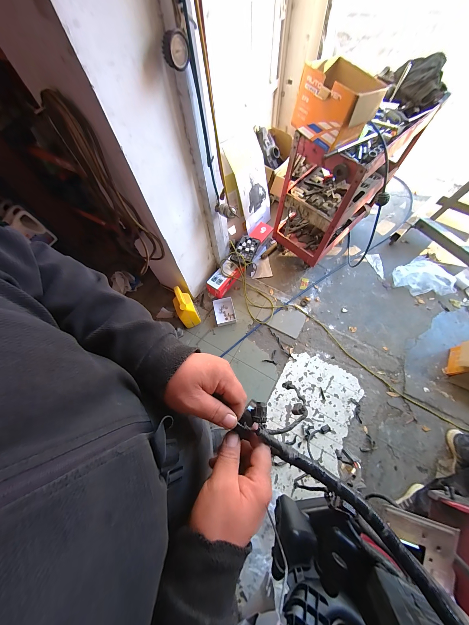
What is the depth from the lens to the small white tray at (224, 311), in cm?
155.7
